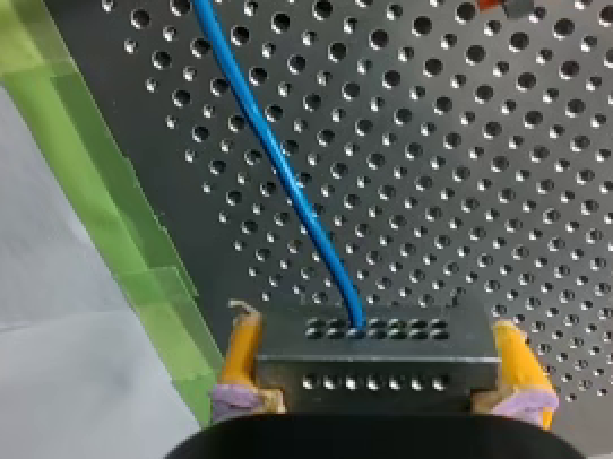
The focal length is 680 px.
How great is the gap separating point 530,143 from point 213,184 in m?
0.167

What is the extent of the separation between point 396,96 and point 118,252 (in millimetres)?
185

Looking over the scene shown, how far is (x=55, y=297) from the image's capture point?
435mm

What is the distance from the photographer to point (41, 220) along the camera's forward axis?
39.9 centimetres

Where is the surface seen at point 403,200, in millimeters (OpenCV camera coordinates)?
(52, -16, 361)

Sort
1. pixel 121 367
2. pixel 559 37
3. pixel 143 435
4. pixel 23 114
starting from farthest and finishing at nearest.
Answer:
pixel 143 435, pixel 121 367, pixel 23 114, pixel 559 37

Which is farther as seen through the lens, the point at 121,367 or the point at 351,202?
the point at 121,367

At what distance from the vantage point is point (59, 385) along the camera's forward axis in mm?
487

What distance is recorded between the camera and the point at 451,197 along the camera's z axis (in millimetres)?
359

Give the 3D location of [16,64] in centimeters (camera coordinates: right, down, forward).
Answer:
(-13.6, -7.8, 33.9)

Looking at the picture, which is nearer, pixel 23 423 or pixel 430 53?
pixel 430 53

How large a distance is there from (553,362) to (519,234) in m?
0.108

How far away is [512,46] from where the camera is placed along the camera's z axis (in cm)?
31.0

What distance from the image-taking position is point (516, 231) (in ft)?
1.201

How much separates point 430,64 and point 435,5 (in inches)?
1.13

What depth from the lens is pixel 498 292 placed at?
0.393 meters

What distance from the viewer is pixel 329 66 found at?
0.322 metres
